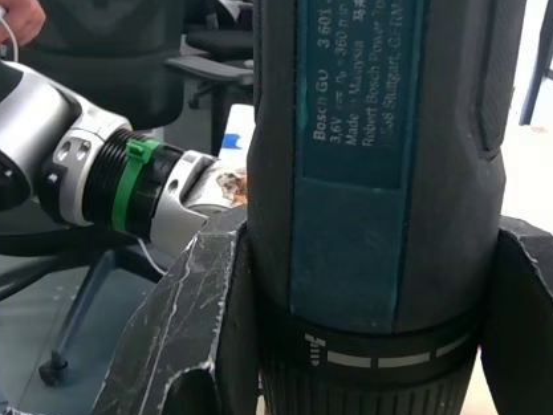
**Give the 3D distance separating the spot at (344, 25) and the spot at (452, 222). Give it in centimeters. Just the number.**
2.8

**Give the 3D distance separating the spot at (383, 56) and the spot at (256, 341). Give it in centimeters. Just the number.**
4.8

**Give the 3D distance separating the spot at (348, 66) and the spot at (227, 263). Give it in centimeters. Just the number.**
3.1

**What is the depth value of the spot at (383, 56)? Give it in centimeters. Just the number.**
5.8

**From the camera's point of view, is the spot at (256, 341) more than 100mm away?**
Nope.

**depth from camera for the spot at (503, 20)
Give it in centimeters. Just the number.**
5.8

